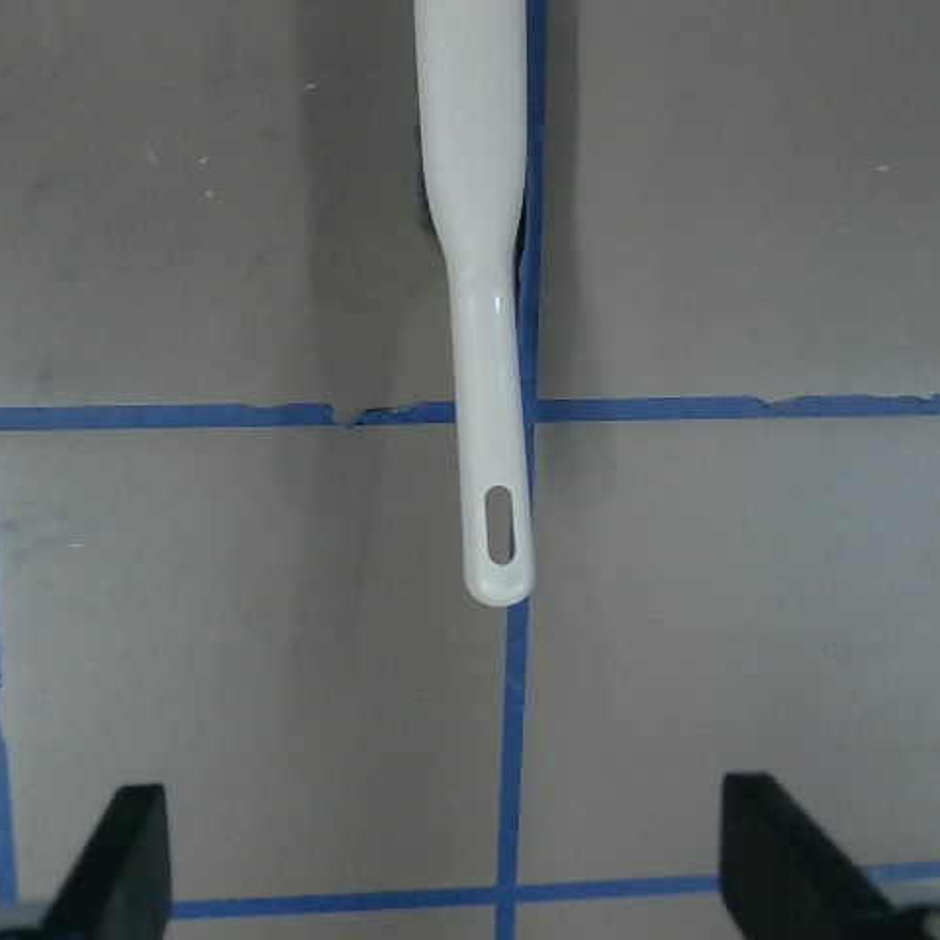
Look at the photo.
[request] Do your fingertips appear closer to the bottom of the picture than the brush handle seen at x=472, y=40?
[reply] Yes
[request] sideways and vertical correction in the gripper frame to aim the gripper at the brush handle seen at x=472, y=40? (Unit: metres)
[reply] 0.022 m to the right; 0.192 m up
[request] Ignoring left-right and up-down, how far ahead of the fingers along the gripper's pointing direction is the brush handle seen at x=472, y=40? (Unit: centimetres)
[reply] About 17.9 cm
